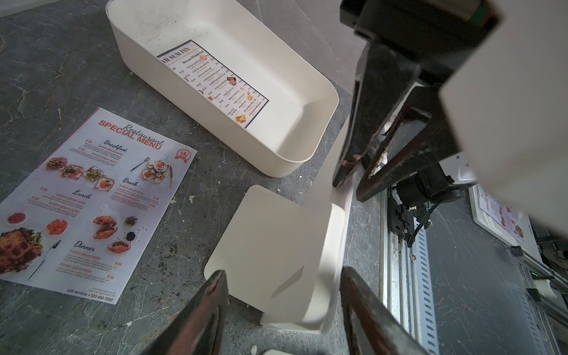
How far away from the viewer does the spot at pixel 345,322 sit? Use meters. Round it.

0.09 meters.

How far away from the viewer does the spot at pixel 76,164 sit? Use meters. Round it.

0.24 meters.

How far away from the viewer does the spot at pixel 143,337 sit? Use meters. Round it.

0.21 meters.

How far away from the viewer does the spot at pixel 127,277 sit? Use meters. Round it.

0.22 meters.

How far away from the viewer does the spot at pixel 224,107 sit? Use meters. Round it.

0.38 meters.

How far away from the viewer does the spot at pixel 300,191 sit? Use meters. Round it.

0.38 meters.

